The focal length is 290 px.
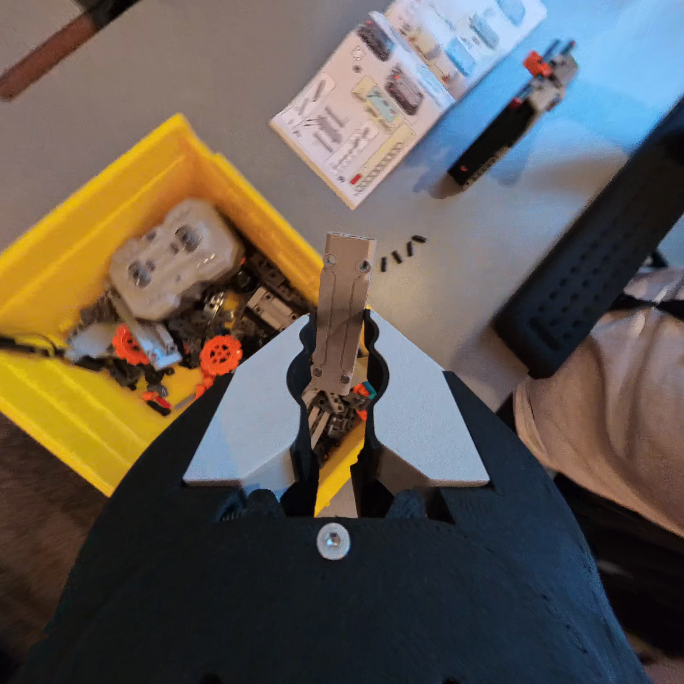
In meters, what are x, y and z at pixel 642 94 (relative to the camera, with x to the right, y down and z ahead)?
(0.407, -0.335, 0.388)

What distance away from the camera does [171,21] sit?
0.290 m

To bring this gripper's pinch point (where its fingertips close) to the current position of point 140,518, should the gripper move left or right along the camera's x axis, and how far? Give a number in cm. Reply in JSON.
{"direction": "left", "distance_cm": 4.0}

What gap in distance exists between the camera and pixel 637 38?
15.22 inches

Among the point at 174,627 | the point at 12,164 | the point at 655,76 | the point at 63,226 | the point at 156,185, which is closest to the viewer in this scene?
the point at 174,627

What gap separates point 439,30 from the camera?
1.085 ft

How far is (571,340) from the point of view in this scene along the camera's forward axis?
1.133 ft

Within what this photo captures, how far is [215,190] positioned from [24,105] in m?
0.217

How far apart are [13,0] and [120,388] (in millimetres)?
375

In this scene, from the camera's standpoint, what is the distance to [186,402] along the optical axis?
28.8 centimetres

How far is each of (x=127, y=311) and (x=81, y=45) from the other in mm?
273

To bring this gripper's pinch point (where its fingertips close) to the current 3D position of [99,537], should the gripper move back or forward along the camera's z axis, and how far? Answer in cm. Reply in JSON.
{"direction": "back", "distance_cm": 9.8}

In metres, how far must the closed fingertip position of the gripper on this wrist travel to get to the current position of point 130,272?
0.187

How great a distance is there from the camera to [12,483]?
87.9cm

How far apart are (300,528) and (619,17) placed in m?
0.683

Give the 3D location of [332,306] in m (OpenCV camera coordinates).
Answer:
(-0.005, -0.018, 0.144)

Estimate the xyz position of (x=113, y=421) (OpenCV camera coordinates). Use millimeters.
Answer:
(-187, 65, 236)

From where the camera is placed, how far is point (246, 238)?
0.925 ft

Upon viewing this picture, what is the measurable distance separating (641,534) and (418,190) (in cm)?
59.7

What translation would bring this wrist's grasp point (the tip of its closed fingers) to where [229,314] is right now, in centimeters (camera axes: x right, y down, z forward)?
(-11.3, -1.3, 13.6)

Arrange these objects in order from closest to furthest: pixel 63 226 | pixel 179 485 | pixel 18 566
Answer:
pixel 179 485 < pixel 63 226 < pixel 18 566

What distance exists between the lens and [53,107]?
273 mm

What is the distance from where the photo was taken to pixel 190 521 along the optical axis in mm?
57

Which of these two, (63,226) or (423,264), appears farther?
(423,264)

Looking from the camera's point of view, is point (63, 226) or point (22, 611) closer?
point (63, 226)

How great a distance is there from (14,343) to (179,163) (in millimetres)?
178

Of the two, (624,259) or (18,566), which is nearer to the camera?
(624,259)
